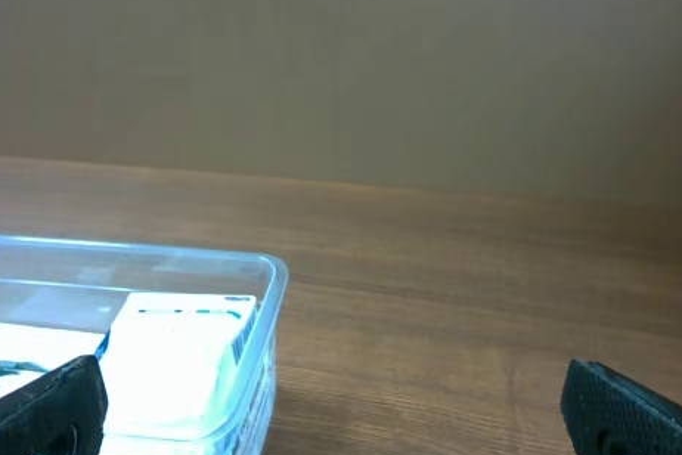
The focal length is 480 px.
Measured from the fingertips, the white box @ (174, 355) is 18 centimeters away.
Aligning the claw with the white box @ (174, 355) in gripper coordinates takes 9 centimeters to the left and 10 centimeters down.
